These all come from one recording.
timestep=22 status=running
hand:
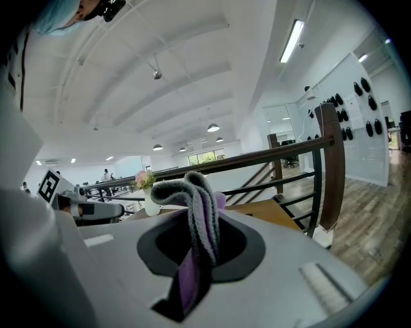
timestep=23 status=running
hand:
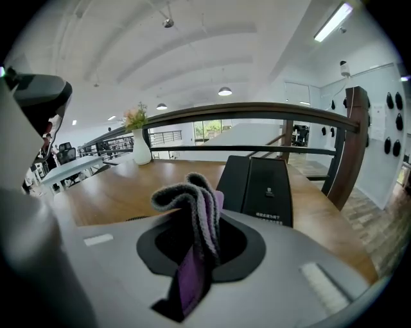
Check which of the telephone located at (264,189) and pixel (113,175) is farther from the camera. pixel (113,175)
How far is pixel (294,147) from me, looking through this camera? roughly 0.56 m
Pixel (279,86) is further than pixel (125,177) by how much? roughly 1.79 m
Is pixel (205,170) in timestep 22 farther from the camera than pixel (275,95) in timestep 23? no
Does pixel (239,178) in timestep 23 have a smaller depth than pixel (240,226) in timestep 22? no
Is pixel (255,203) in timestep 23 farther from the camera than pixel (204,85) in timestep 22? no
